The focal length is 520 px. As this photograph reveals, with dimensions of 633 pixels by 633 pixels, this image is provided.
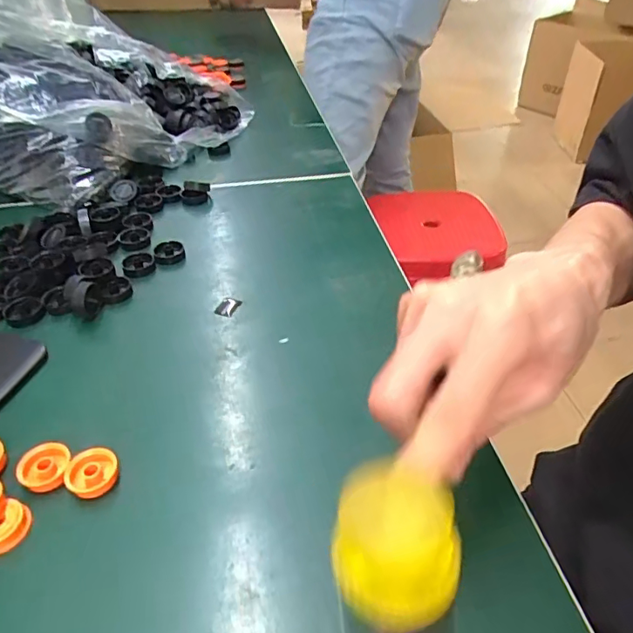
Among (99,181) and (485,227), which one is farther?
(485,227)

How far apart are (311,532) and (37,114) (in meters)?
0.444

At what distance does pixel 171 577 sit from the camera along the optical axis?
0.783ft

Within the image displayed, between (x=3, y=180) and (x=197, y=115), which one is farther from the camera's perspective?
(x=197, y=115)

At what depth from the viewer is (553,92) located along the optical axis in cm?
226.0

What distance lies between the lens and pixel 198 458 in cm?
28.8

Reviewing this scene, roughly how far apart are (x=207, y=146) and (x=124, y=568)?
0.461 meters

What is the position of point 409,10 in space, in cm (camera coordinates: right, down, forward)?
(14.9, -49.1, 82.9)

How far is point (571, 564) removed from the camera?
0.387 m

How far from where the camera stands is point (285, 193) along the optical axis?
1.712ft

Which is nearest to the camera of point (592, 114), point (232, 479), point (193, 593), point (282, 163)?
point (193, 593)

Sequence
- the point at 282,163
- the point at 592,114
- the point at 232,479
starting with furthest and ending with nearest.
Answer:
the point at 592,114, the point at 282,163, the point at 232,479

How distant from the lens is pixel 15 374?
32.5 centimetres

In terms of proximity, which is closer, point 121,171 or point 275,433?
point 275,433

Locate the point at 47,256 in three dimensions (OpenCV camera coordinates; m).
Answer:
(-0.213, -0.047, 0.409)

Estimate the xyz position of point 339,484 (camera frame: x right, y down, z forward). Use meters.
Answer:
(0.012, 0.090, 0.276)

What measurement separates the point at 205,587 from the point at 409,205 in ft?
2.970

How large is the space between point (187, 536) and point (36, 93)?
0.426 meters

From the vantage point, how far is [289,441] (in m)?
0.297

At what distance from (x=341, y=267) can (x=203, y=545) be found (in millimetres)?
240

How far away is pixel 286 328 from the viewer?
367 mm

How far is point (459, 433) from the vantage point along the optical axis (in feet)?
0.622

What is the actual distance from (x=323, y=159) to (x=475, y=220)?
1.862ft
